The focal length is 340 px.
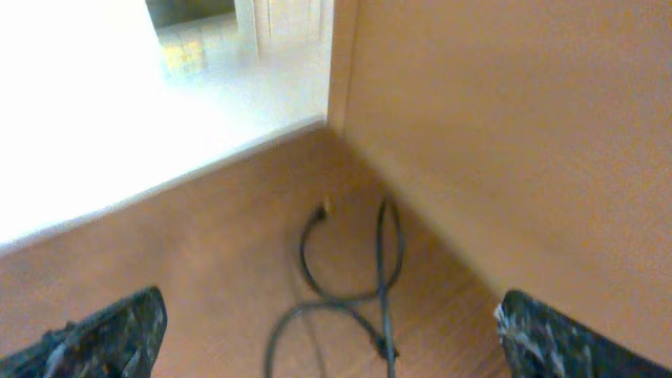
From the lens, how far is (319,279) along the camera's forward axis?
391 millimetres

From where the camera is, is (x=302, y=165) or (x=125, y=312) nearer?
(x=125, y=312)

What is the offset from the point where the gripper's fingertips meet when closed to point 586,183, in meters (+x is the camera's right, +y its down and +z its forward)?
(0.207, -0.038, 0.181)

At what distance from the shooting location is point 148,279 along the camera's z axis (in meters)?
0.369

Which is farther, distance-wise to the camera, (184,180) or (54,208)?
(184,180)

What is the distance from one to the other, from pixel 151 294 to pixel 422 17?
1.191 ft

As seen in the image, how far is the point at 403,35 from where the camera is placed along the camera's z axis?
38.1cm

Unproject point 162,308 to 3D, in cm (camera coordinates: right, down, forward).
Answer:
(-4.7, 3.3, 9.4)

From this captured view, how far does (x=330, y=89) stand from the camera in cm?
51.7

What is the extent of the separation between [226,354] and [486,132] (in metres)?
0.336

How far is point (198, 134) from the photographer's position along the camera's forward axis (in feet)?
1.433

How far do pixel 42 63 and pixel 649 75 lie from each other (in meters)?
0.464

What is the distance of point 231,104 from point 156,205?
159 millimetres

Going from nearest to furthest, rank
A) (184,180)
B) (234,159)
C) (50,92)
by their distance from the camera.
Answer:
(50,92) → (184,180) → (234,159)

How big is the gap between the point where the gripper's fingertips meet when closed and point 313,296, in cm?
29.6

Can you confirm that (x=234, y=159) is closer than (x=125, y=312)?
No

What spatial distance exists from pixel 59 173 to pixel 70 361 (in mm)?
391

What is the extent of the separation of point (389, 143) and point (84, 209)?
0.394m

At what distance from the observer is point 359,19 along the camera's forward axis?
0.431 metres

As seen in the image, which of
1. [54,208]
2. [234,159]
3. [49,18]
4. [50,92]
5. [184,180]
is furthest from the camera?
[234,159]

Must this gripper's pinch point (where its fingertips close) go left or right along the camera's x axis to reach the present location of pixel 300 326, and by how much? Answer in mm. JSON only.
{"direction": "left", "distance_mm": 33}

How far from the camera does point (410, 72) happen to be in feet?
1.292

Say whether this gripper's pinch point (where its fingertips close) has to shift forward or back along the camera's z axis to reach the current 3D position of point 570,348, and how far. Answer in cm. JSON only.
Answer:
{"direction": "back", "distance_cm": 2.7}

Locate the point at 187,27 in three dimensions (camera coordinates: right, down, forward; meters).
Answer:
(-0.146, -0.160, 0.340)

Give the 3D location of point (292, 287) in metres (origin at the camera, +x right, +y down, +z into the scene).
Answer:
(-0.045, 0.112, 0.382)

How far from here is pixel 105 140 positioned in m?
0.368

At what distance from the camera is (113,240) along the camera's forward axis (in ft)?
1.290
